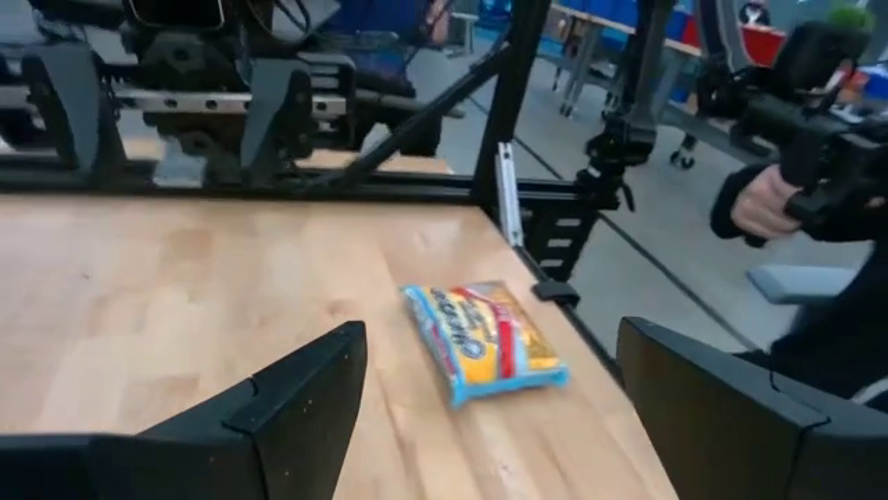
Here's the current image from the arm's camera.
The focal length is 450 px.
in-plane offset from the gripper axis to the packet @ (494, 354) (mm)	29 to the right / 158 down
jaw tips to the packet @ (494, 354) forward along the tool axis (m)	0.239
